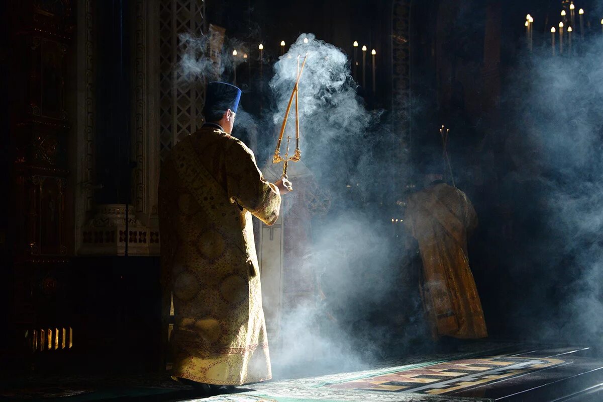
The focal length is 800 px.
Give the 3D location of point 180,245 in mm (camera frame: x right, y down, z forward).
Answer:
(-638, 236, 4246)

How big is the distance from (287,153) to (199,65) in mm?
2240

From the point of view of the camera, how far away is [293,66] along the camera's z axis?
6.74 m

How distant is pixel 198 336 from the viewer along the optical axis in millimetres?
4113

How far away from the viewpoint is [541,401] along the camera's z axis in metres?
4.41

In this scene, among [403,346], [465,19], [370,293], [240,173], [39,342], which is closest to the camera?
[240,173]

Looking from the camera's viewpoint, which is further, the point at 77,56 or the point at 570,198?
the point at 570,198

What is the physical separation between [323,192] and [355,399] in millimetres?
2349

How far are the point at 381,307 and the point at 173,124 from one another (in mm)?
3018

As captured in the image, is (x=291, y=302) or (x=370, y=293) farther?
(x=370, y=293)

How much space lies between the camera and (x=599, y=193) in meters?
8.42

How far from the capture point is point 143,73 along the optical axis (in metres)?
6.25

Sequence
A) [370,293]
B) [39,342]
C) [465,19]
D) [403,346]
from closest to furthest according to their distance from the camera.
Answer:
1. [39,342]
2. [403,346]
3. [370,293]
4. [465,19]

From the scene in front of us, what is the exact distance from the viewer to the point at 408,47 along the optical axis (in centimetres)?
977

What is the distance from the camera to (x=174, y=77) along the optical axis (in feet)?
21.0

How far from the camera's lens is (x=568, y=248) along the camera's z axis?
8.56 m

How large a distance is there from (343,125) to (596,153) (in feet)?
8.87

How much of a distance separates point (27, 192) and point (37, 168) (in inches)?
7.6

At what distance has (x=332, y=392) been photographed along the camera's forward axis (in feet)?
14.3

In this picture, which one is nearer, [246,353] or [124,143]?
[246,353]

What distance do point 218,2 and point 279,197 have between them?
13.9 feet

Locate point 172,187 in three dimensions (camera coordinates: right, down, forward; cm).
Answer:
(-70, -7, 432)

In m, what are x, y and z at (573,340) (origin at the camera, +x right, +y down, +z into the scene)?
(2.56, 1.31, 7.57)
